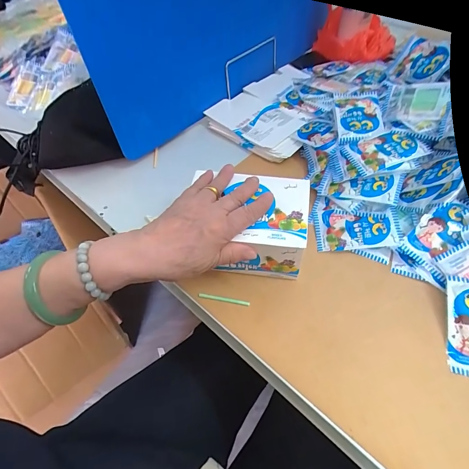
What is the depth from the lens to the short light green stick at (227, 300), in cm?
36.3
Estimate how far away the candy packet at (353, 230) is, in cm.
40.7
